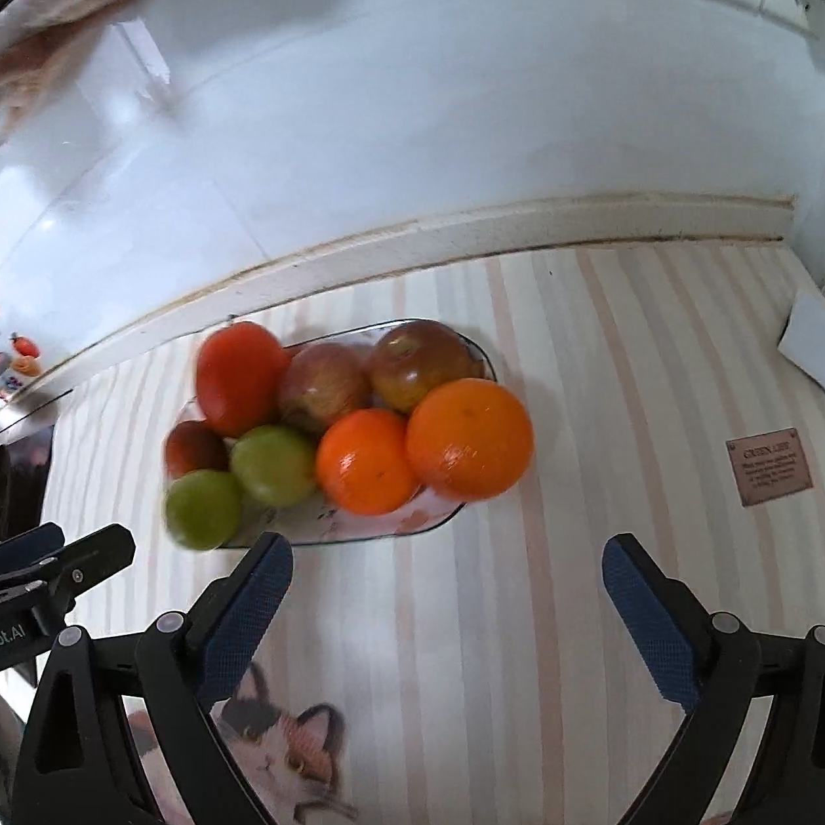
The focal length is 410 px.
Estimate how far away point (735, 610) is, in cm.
19.0
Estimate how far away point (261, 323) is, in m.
0.368
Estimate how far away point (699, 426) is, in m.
0.246
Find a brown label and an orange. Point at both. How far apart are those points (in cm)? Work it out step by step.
Brown label: at (770, 469), depth ≈ 22.1 cm
Orange: at (468, 442), depth ≈ 19.6 cm
Gap in the image plane ≈ 22.4 cm
Depth gap = 22.1 - 19.6 = 2.5 cm
Total distance = √(gap in the image plane² + depth gap²) = √(22.4² + 2.5²) = 22.5 cm
